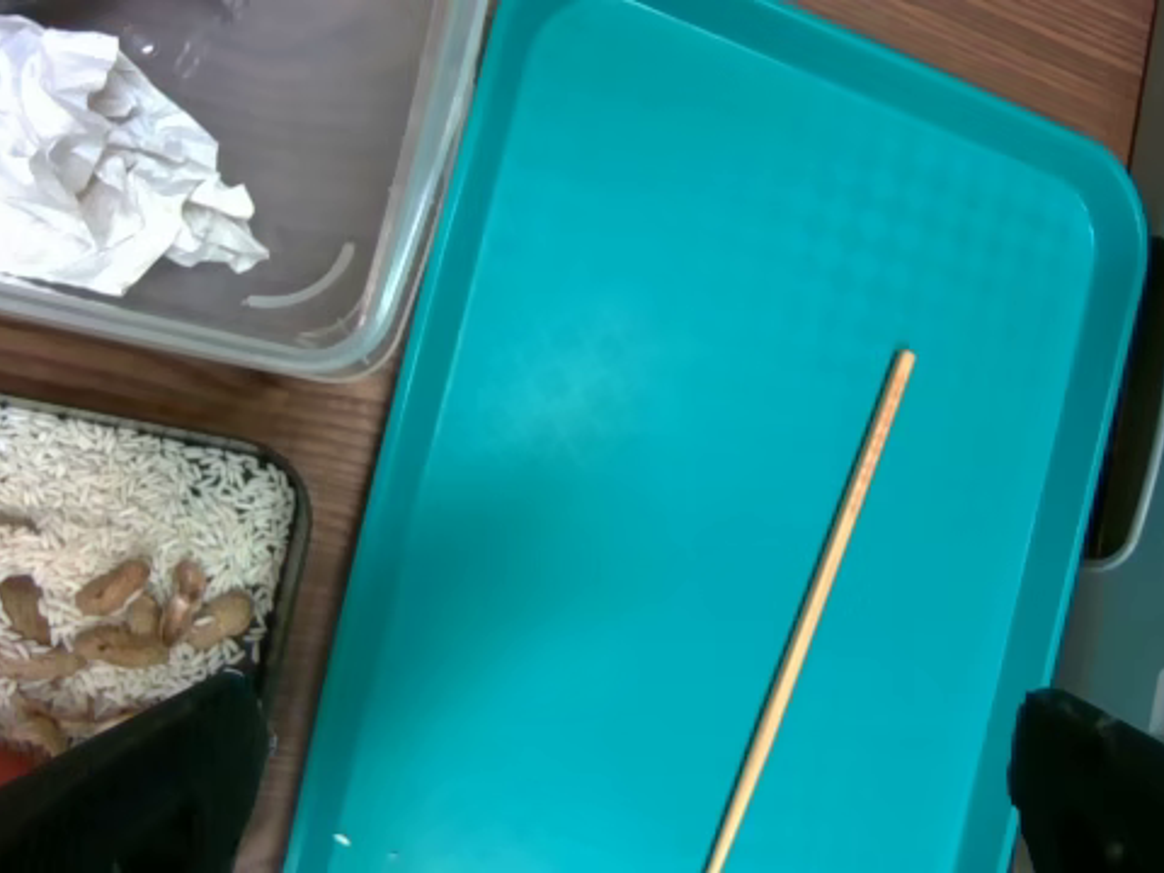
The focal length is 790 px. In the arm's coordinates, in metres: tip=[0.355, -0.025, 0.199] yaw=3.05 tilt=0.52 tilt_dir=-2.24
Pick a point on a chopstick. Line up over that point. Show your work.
Chopstick: pixel (857, 488)
Spot straight below the gripper: (472, 513)
Error right in the image ≈ 0.160 m
Error up in the image ≈ 0.007 m
Image right, in the arm's axes = (cos(yaw), sin(yaw)) = (cos(3.05), sin(3.05)) = (-0.996, 0.091)
Image up, in the arm's axes = (-sin(yaw), cos(yaw)) = (-0.091, -0.996)
Move = error right × image right + error up × image up = 0.160 × (-0.996, 0.091) + 0.007 × (-0.091, -0.996) = (-0.160, 0.008) m
Target = tip + move = (0.355, -0.025) + (-0.160, 0.008) = (0.195, -0.017) m
Distance to move = √((-0.160)² + 0.008²) = 0.160 m
Already lined up (within 0.02 m)? 0.160 ≥ 0.02, so no
